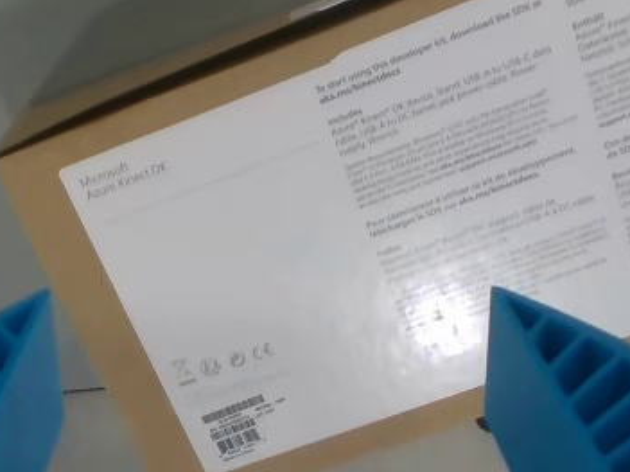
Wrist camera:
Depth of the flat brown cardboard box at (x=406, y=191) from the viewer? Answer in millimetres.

363 millimetres

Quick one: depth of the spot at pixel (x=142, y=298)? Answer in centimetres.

37.2 centimetres

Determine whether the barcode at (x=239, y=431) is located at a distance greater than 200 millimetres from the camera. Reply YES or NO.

YES

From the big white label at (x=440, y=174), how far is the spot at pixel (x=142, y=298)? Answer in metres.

0.110 metres

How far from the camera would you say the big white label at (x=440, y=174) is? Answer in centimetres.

36.1 centimetres

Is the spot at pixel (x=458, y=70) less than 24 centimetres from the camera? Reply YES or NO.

NO

